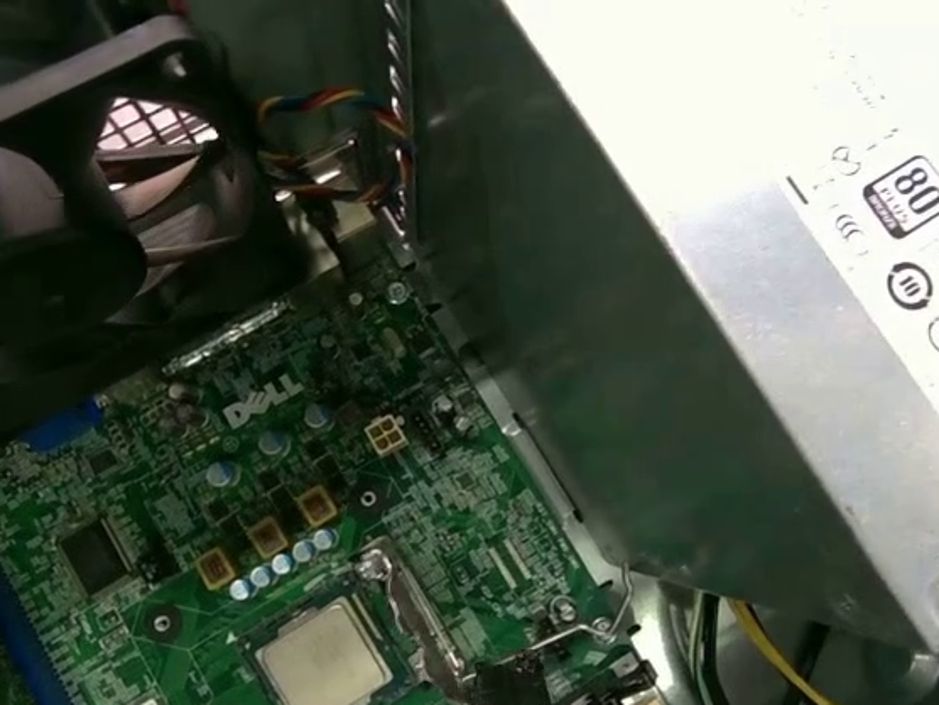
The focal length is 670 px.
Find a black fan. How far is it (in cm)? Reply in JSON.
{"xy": [70, 279], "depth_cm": 12.4}
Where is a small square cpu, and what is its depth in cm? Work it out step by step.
Location: (325, 668)
Edge pixels: (277, 695), (370, 639)
Apparent span = √((370 − 277)² + (695 − 639)²) = 109 px
Actual span ≈ 3.3 cm
Depth = focal length × actual span ÷ apparent span = 670 × 3.3 ÷ 109 = 20.3 cm
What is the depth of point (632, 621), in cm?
22.8
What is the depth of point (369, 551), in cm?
21.3
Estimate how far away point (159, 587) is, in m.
0.210
